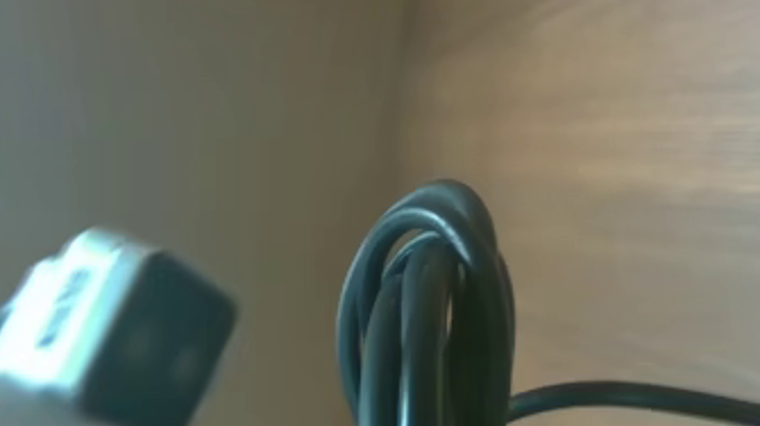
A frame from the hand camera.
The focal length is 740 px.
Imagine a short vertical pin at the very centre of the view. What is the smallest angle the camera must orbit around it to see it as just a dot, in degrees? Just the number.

74

